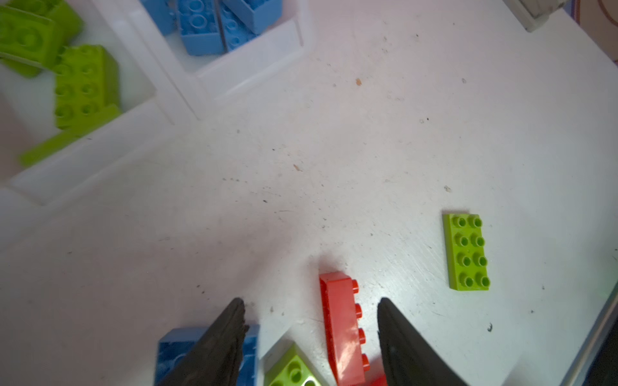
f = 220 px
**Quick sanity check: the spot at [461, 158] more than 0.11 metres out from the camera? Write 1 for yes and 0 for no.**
1

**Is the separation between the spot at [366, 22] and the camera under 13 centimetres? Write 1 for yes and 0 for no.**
0

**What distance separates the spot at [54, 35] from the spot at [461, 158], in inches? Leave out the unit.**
14.3

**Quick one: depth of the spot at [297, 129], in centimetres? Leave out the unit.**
20.7

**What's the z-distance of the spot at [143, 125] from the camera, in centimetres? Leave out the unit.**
14.8

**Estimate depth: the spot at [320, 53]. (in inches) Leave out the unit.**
8.9

